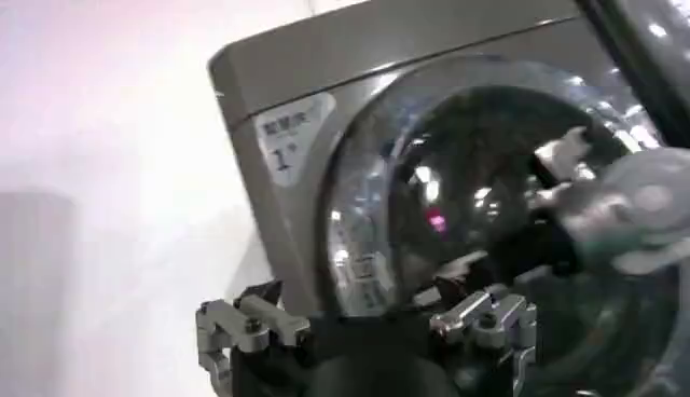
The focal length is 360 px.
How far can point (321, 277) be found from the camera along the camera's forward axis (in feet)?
1.551

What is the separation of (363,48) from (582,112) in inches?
13.23

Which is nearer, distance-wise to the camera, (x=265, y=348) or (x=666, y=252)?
(x=265, y=348)

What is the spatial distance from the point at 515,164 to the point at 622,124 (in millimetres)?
165

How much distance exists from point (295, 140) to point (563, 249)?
35.5 cm

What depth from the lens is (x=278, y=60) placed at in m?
0.544

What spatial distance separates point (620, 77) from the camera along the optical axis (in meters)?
0.581

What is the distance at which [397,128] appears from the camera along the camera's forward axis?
1.642 feet

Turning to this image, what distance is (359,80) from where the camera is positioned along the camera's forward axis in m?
0.532

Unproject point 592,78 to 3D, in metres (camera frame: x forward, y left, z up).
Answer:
(0.569, -0.397, 0.201)

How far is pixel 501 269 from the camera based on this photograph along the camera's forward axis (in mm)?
330

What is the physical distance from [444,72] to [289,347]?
1.614ft

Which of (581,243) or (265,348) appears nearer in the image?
(265,348)

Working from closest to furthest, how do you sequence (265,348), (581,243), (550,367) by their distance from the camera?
1. (265,348)
2. (581,243)
3. (550,367)

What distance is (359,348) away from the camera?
13.7 cm

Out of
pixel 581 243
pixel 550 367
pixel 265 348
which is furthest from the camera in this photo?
pixel 550 367

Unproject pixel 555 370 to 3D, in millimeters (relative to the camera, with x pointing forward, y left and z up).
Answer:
(464, -276, -220)

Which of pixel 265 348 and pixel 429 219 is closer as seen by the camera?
pixel 265 348

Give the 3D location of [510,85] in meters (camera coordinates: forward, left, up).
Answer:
(0.524, -0.243, 0.174)

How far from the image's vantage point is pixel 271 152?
1.678ft

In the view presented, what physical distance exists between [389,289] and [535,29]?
48.7 centimetres

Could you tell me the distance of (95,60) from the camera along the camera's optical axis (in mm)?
1361

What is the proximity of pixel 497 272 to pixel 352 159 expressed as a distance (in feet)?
0.806
